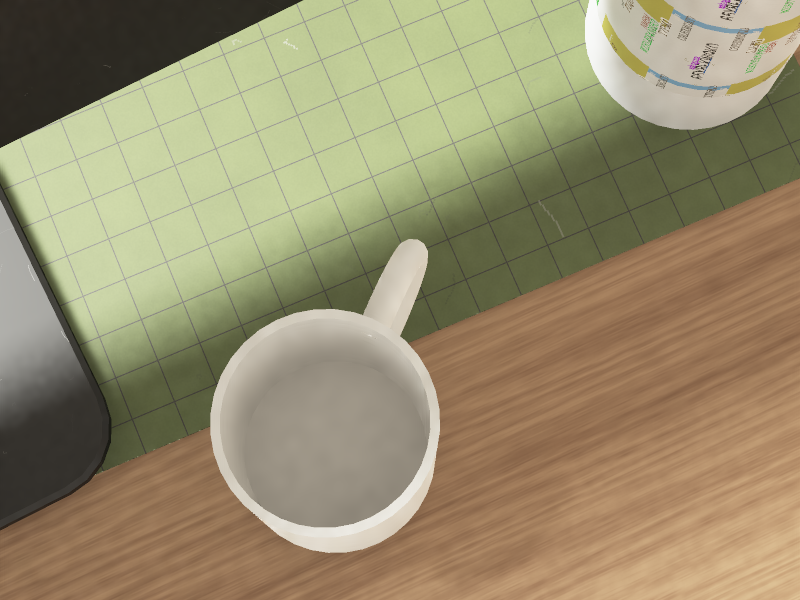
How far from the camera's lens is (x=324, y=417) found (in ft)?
2.11

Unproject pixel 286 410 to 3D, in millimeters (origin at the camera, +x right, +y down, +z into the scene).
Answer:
(-41, 40, 643)

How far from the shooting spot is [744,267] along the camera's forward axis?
25.91 inches

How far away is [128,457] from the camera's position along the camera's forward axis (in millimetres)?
644

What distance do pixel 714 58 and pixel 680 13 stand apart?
3.2 cm

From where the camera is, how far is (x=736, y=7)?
54.0 cm

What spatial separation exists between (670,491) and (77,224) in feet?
0.78

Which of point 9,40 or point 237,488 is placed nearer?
point 9,40

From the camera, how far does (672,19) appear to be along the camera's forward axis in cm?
56.8

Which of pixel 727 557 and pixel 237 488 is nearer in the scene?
pixel 237 488

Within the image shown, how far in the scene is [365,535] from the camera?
0.57 metres

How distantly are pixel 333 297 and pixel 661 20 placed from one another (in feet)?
0.53

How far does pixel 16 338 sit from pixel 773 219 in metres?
0.28

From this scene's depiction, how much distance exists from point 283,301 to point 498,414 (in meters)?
0.09

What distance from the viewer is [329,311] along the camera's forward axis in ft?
1.85

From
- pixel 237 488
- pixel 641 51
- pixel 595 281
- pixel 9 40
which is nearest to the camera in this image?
pixel 9 40

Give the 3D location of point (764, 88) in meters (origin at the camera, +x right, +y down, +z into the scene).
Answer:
(0.131, -0.076, 0.645)

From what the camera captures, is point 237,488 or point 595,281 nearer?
point 237,488

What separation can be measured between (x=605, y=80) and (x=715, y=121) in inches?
1.70

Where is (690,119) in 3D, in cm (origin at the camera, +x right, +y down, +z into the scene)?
(10.6, -6.6, 65.4)

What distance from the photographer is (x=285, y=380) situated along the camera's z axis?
0.65 meters

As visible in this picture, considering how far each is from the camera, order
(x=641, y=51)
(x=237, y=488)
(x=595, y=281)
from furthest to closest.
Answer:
(x=595, y=281), (x=641, y=51), (x=237, y=488)

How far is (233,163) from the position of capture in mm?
665
